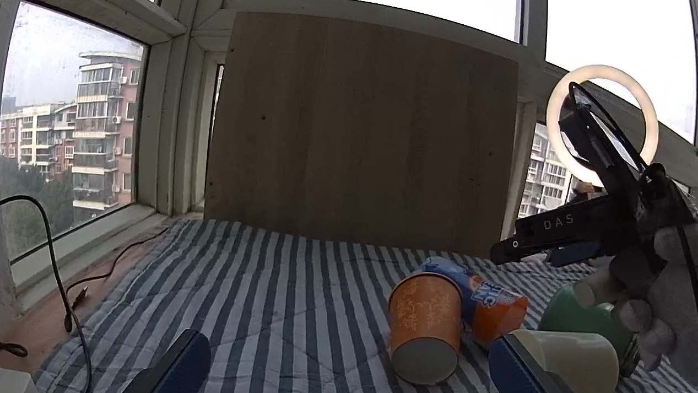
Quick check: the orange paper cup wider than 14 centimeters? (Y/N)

N

